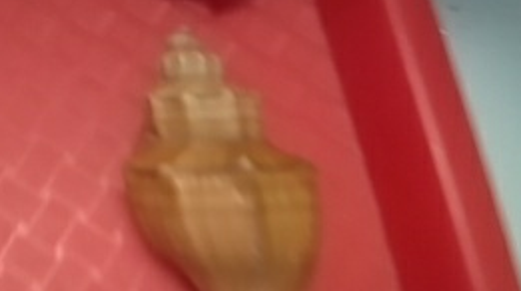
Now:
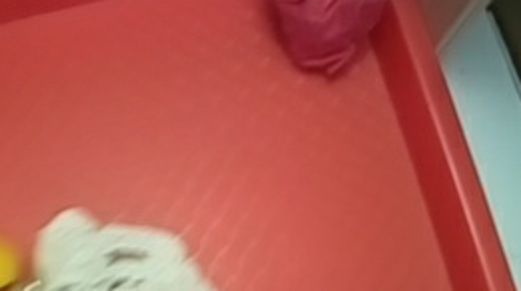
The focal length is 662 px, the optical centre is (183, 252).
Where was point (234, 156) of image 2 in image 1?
[23, 158]
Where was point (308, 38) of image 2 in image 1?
out of view
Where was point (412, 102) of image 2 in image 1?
[372, 58]
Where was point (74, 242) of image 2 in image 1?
out of view
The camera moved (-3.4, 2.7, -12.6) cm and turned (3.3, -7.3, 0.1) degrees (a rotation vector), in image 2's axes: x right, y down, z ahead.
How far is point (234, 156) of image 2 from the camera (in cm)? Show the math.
Same point in image 1: (23, 158)
Lens distortion: small
Corrected for the turn = (23, 158) rotated by (-3.3, 7.3, -0.1) degrees = (111, 199)
Parallax in x = 111 − 234 = -123 px
Pixels from centre = 111 − 183 = -72 px
Depth = (focal length × move right − pixels from centre × move ahead) / parallax = (662 × (-3.4) − (-72) × (-12.6)) / (-123) = (-2250.8 − 907.2) / (-123) = -3158 / (-123) = 25.7 cm
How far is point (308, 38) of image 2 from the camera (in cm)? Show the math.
Same point in image 1: out of view, so can't triangulate
Estimated depth ≈ 24.6 cm
